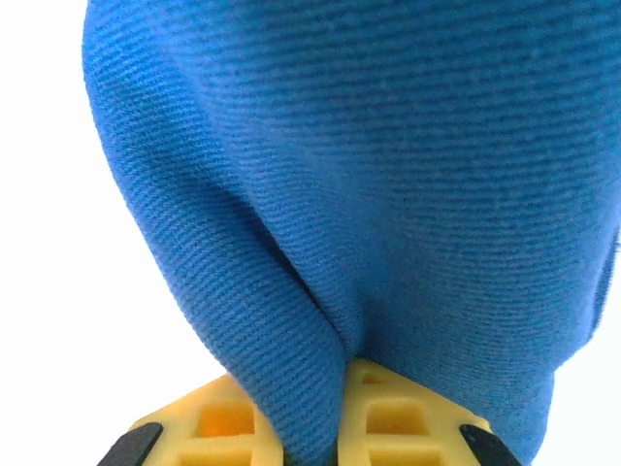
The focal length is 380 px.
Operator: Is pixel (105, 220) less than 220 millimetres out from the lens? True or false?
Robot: true
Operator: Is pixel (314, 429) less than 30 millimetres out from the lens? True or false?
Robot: false
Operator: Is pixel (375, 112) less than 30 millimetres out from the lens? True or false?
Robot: false
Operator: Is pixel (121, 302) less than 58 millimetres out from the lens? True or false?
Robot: false
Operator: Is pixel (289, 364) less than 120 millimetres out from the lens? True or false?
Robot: true
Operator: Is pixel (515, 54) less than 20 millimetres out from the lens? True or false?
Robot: false
